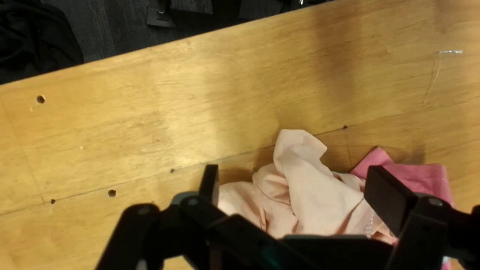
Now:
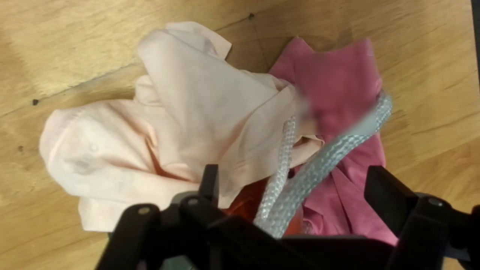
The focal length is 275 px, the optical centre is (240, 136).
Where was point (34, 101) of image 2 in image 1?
[172, 170]
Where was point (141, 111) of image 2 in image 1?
[258, 196]
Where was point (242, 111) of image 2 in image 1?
[341, 213]
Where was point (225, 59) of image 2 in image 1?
[320, 158]
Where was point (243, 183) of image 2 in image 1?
hidden
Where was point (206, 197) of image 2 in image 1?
on the gripper
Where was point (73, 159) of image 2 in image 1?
hidden
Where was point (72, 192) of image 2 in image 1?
hidden
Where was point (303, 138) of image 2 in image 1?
[377, 232]
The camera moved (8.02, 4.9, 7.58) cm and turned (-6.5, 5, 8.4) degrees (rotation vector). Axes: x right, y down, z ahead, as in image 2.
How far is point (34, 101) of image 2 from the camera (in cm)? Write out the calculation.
Match in image 1: (172, 170)
Lens distortion: small
Without the rotation = (172, 170) rotated by (6.5, -5, -8.4) degrees = (150, 151)
Disparity in x = 150 − 34 = 116 px
Pixels from centre = 150 − 240 = -90 px
Depth = (focal length × move right − pixels from centre × move ahead) / disparity = (275 × 8.02 − (-90) × 7.58) / 116 = (2205.5 − (-682.2)) / 116 = 2887.7 / 116 = 24.9 cm
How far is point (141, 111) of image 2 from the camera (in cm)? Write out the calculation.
Match in image 1: (258, 196)
Lens distortion: small
Without the rotation = (258, 196) rotated by (6.5, -5, -8.4) degrees = (240, 162)
Disparity in x = 240 − 141 = 99 px
Pixels from centre = 240 − 240 = 0 px
Depth = (focal length × move right − pixels from centre × move ahead) / disparity = (275 × 8.02 − 0 × 7.58) / 99 = (2205.5 − 0) / 99 = 2205.5 / 99 = 22.3 cm
